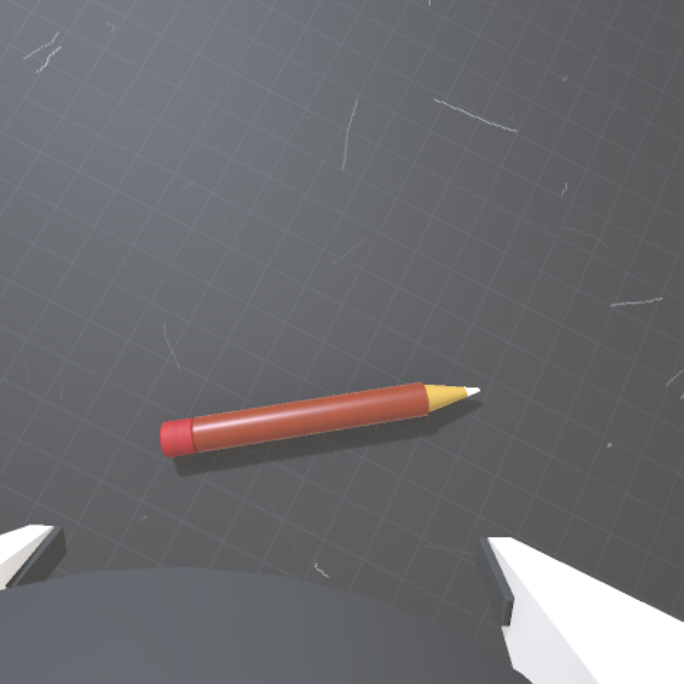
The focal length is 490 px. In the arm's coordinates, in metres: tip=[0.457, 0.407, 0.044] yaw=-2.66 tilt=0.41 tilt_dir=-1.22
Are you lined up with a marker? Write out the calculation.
Marker: pixel (305, 418)
Going straight down, the gripper lands at: (285, 468)
Error right in the picture ≈ 0.008 m
Error up in the picture ≈ 0.023 m
Picture right, in the arm's axes = (cos(yaw), sin(yaw)) = (cos(-2.66), sin(-2.66)) = (-0.886, -0.463)
Picture up, in the arm's axes = (-sin(yaw), cos(yaw)) = (0.463, -0.886)
Move = error right × picture right + error up × picture up = 0.008 × (-0.886, -0.463) + 0.023 × (0.463, -0.886) = (0.004, -0.024) m
New position = tip + move = (0.457, 0.407) + (0.004, -0.024) = (0.461, 0.383) m
Distance to move = √(0.004² + (-0.024)²) = 0.024 m
Lined up (within 0.02 m)? 0.024 ≥ 0.02, so no
